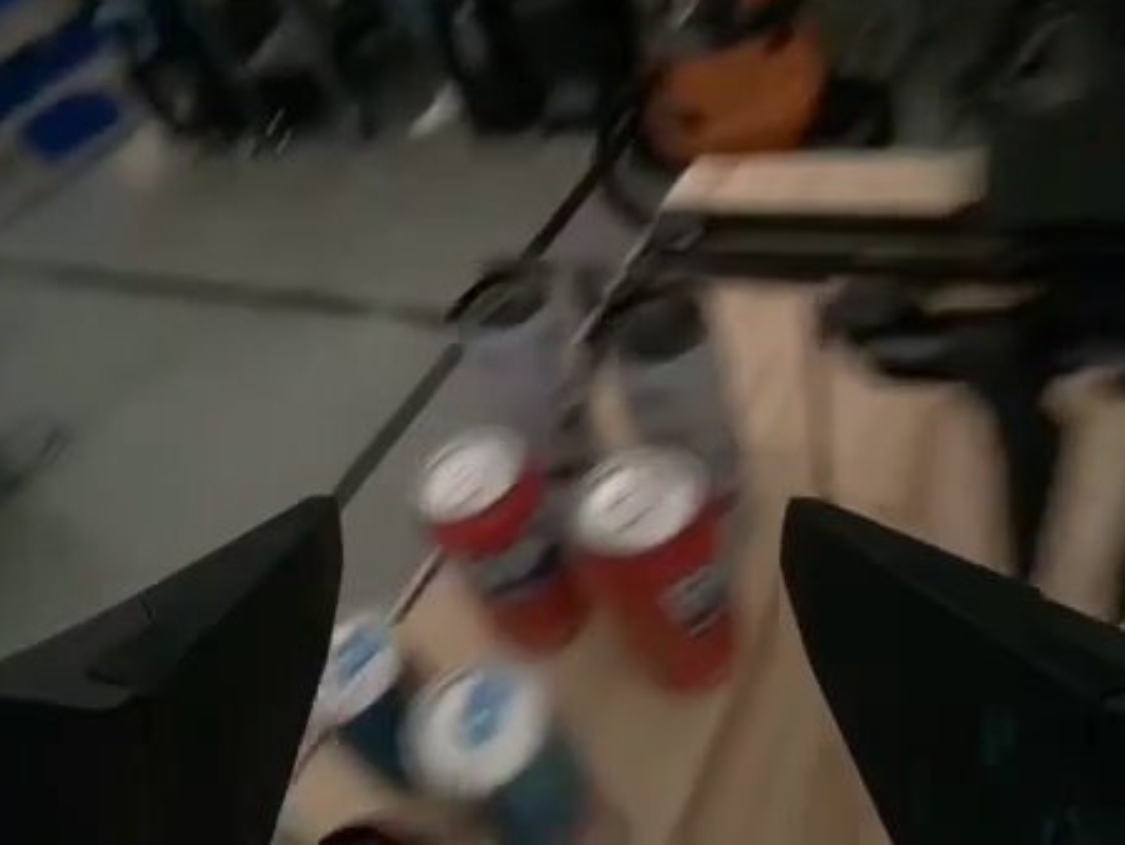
The canned beverage @ [645, 520] is approximately 0.057 metres in width.
Of the blue-tabbed can @ [489, 753] and the canned beverage @ [645, 520], the shallower in depth is the blue-tabbed can.
